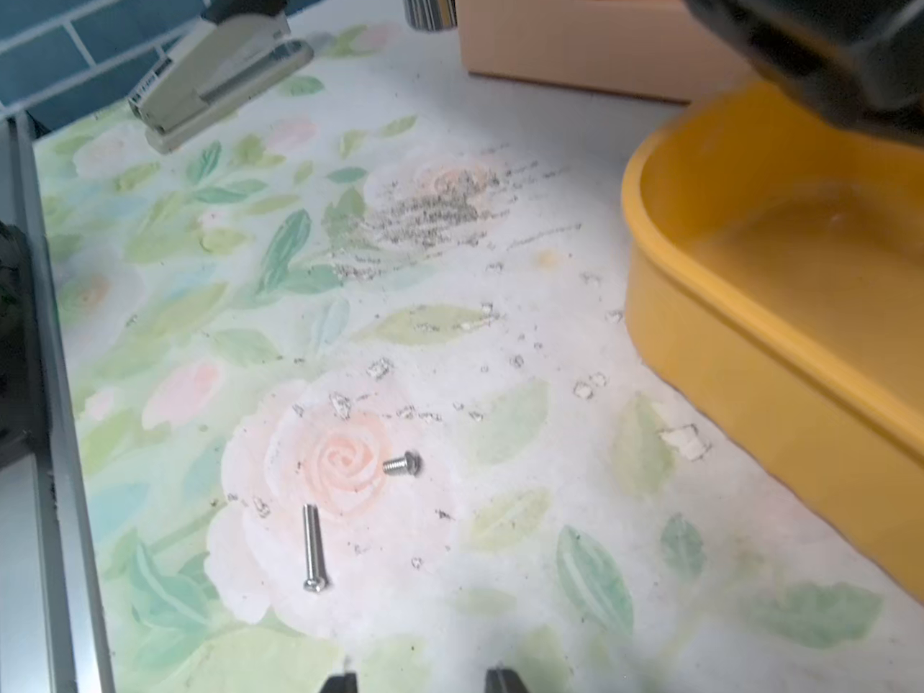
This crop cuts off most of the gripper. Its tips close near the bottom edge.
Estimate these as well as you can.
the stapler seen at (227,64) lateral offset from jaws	left: 15 cm
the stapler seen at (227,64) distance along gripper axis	39 cm
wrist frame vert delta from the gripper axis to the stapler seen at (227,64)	up: 15 cm
